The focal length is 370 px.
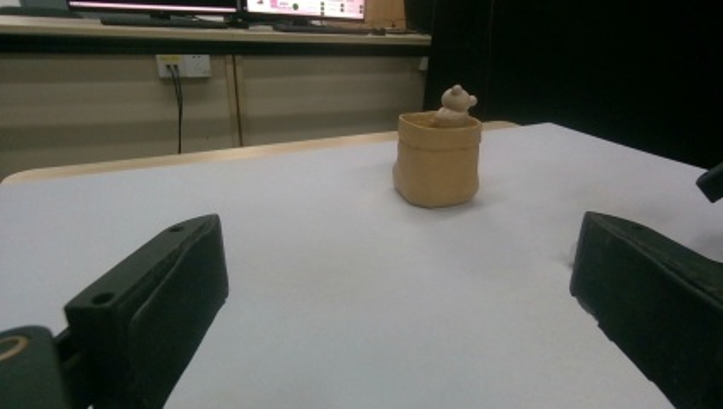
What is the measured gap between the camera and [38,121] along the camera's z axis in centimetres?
116.5

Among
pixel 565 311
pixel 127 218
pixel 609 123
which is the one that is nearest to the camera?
pixel 565 311

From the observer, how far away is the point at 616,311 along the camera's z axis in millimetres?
74

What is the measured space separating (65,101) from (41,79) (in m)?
0.080

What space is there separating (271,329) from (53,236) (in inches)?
7.78

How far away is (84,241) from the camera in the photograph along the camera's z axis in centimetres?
27.2

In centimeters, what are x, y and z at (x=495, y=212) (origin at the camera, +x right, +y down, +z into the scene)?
(12.7, 0.7, 35.3)

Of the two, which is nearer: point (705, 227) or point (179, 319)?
point (179, 319)

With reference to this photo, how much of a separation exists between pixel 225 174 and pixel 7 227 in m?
0.175

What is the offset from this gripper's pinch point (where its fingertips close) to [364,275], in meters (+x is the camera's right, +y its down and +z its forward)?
(-0.008, 0.041, 0.145)

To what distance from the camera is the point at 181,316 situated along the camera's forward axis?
0.074 metres

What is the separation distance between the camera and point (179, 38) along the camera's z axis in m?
1.229

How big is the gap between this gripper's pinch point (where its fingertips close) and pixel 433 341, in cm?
12.3

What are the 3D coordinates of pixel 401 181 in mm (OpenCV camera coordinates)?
(38, -23, 356)

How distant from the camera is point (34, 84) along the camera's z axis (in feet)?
3.678

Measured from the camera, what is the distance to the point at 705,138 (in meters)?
0.771

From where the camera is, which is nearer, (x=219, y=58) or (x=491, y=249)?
(x=491, y=249)

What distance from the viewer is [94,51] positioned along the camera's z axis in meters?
1.144

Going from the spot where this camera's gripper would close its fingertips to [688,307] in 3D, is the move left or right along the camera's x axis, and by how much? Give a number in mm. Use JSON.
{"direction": "right", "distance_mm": 44}

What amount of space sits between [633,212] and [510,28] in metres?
1.074

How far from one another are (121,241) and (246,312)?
0.428 feet

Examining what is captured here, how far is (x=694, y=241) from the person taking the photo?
1.076 feet

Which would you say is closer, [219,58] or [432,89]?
[219,58]

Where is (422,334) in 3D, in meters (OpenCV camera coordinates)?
(0.035, 0.075, 0.213)

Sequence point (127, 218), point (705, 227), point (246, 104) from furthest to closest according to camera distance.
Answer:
point (246, 104)
point (705, 227)
point (127, 218)

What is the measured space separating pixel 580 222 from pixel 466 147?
0.440 ft

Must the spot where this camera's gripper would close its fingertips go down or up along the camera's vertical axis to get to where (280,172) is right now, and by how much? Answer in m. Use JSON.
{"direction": "up", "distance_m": 0.042}
